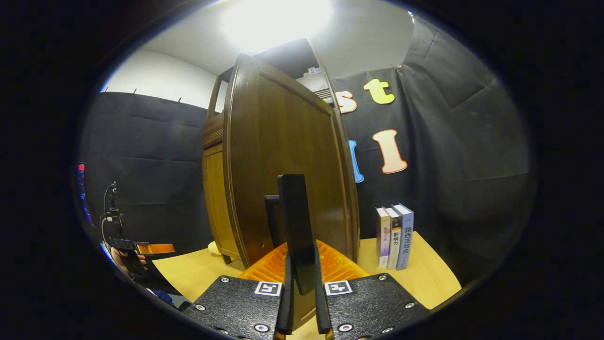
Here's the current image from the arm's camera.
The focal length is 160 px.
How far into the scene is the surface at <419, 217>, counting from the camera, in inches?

Roughly 26.2 inches from the viewpoint.

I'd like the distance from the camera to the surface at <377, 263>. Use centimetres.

Close to 40.7 centimetres.

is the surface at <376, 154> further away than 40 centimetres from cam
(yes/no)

yes

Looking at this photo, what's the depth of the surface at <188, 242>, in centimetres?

Depth: 87.4 centimetres.

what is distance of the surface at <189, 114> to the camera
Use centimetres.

Around 103.4 centimetres.

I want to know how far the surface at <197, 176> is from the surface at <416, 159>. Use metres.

About 1.635 metres.

